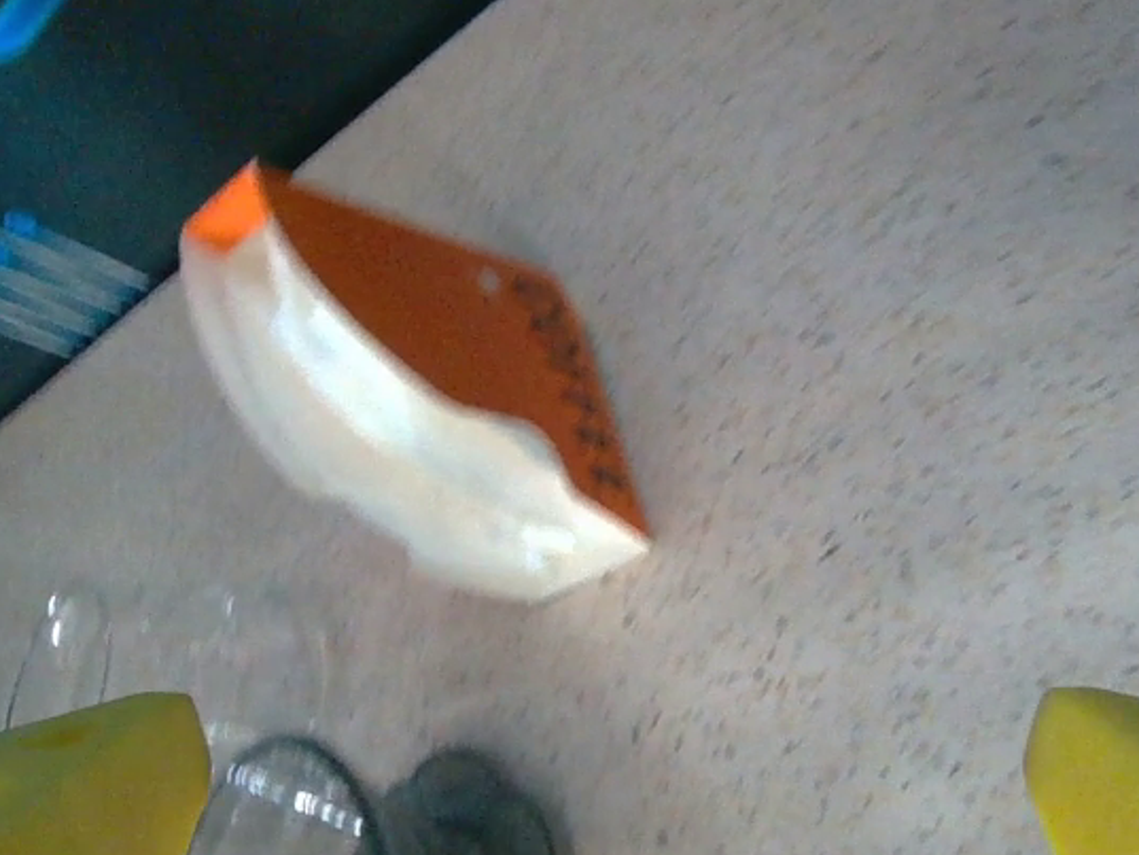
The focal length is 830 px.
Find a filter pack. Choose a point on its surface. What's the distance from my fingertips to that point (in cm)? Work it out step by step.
Where the fingertips would meet: at (613, 733), depth ≈ 9.3 cm
Filter pack: at (418, 406), depth ≈ 23.7 cm
Forward = object depth - fingertip depth = 23.7 - 9.3 = 14.4 cm
Right of the fingertips ≈ -5.3 cm
Down from the fingertips ≈ -4.0 cm
Total distance = √(forward² + right² + down²) = √(14.4² + (-5.3)² + (-4.0)²) = 15.9 cm
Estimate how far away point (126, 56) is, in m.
0.462
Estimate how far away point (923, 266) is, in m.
0.259
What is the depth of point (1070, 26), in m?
0.254
